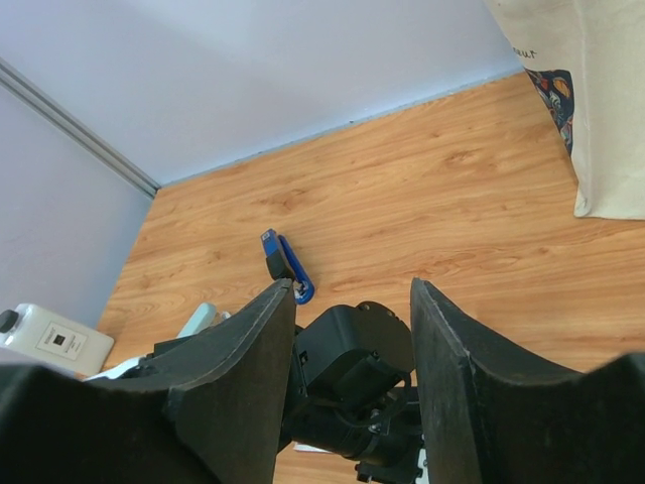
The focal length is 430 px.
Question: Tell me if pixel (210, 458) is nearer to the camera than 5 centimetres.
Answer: No

